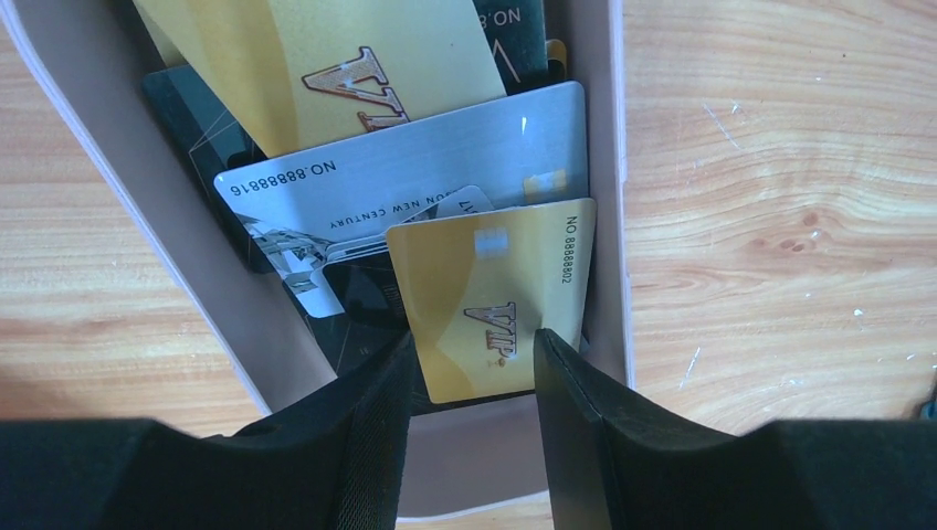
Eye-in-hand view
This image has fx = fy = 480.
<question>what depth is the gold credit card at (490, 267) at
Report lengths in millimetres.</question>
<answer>Somewhere near 130 mm.</answer>
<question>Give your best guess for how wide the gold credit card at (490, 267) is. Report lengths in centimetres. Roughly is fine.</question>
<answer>5 cm or so.</answer>
